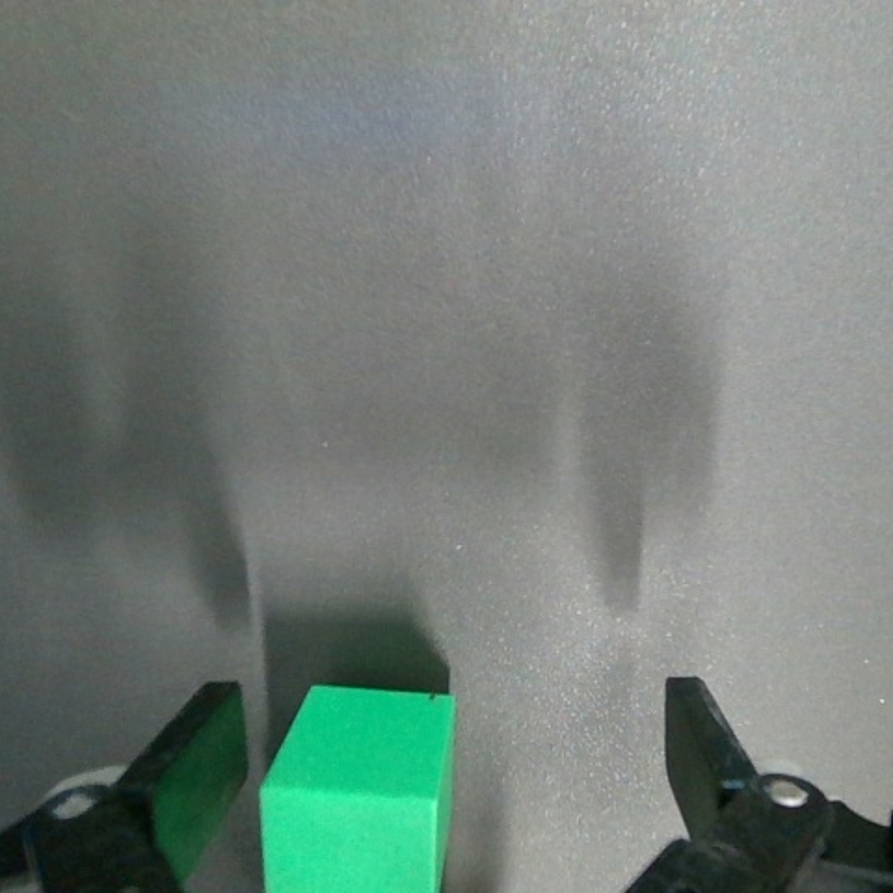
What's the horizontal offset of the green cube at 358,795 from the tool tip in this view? 1.8 cm left
